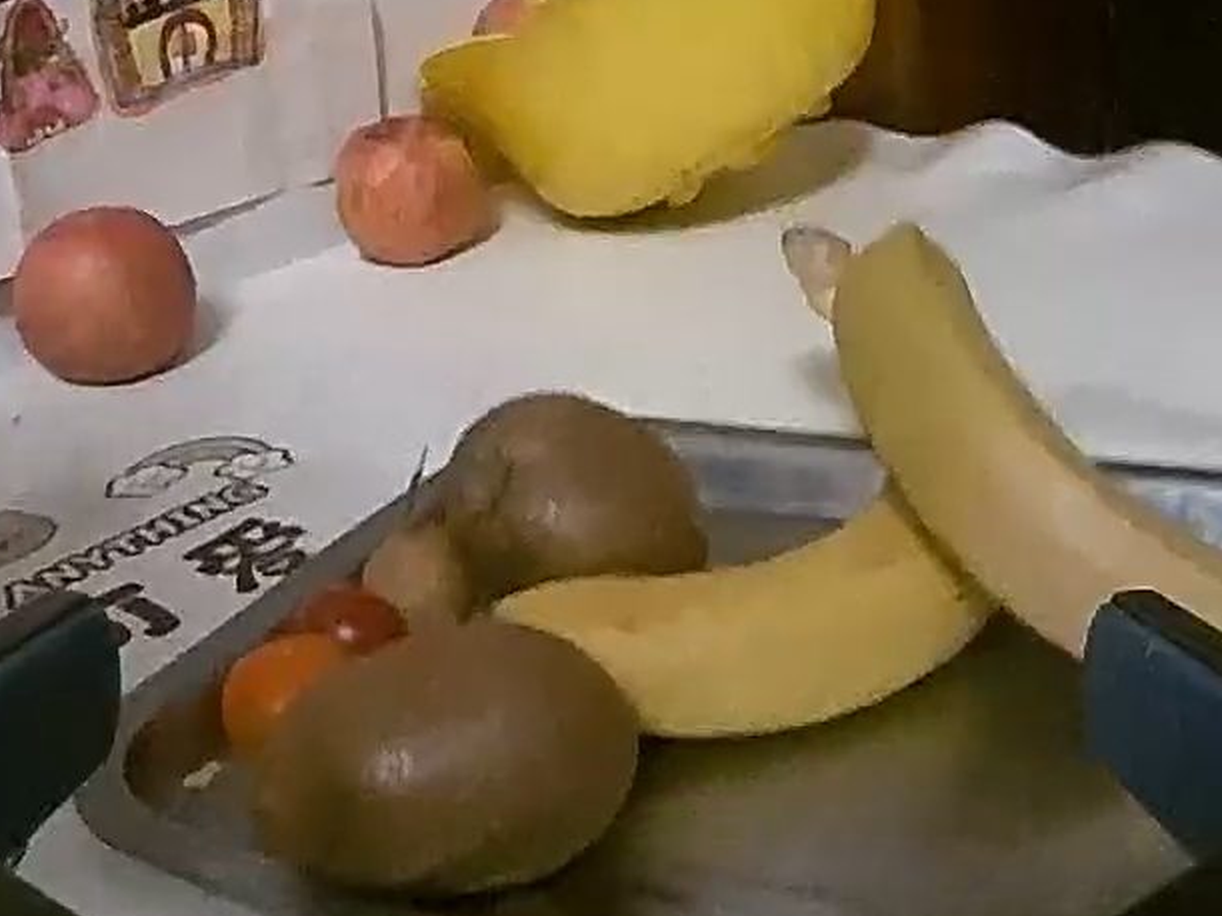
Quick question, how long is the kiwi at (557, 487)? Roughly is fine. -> about 6 centimetres
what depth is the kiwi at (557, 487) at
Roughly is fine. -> about 31 centimetres
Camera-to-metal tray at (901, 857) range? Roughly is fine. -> about 25 centimetres
